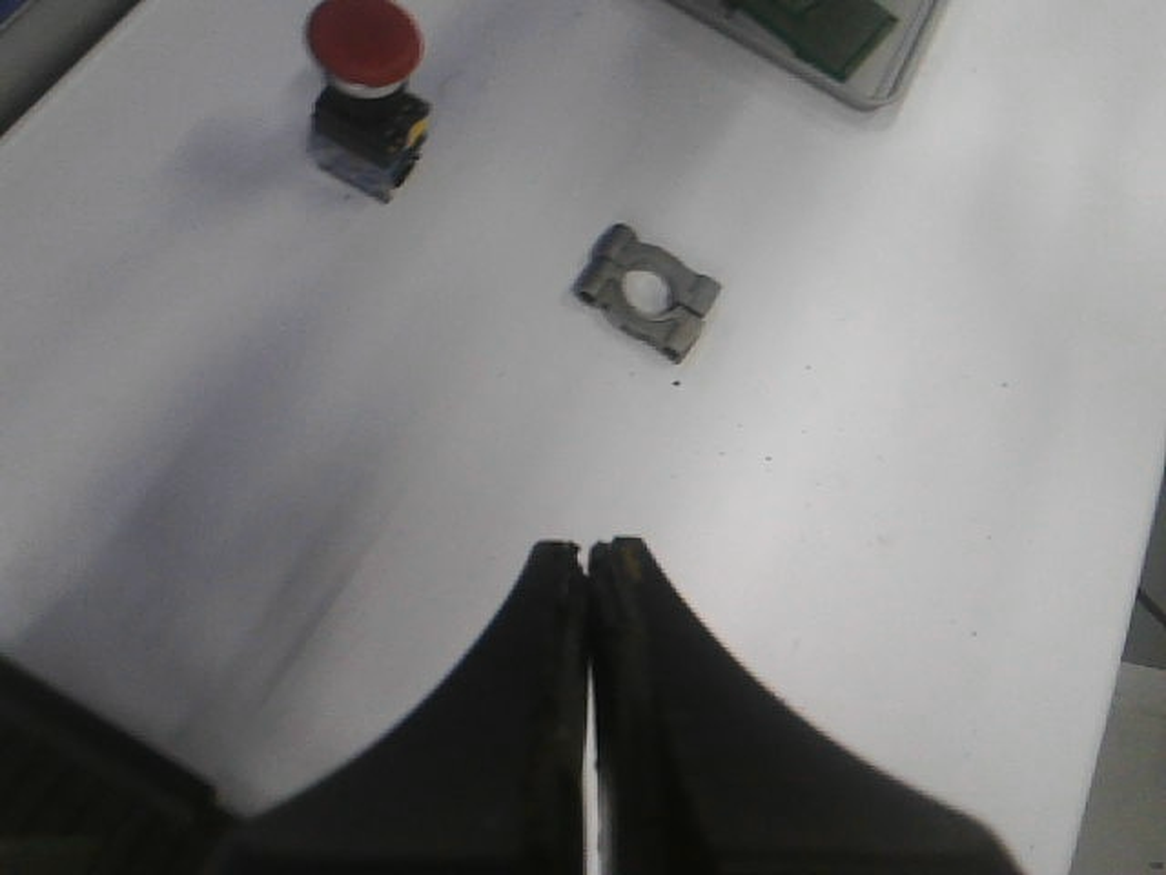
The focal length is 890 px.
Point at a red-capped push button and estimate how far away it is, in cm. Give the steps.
Location: (367, 44)
Endpoints: (310, 48), (421, 48)
Apparent size = 421 - 310 = 111 px
Actual size: about 3.7 cm
Depth = focal length * actual size / apparent size = 890 * 3.7 / 111 = 29.7 cm
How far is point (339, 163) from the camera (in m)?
0.355
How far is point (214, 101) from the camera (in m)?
0.369
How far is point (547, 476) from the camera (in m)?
0.344
